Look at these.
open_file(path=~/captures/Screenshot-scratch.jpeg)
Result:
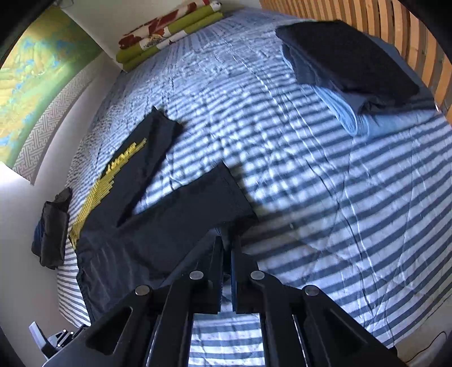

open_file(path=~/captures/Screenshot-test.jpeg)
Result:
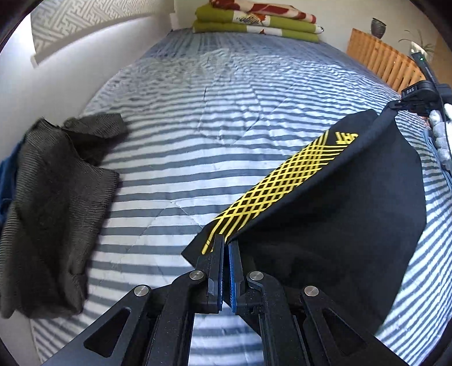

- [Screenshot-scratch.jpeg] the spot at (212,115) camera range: 308 mm.
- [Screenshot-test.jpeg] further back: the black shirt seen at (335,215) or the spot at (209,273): The black shirt seen at (335,215).
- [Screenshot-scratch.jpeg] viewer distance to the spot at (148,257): 248 mm.
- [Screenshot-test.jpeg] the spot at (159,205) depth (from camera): 187 mm.
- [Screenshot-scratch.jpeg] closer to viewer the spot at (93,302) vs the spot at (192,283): The spot at (192,283).
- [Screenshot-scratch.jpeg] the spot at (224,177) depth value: 240 mm.
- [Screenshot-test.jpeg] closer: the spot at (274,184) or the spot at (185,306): The spot at (185,306).
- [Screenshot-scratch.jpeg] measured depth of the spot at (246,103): 285 mm.
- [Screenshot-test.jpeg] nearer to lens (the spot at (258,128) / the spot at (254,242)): The spot at (254,242).
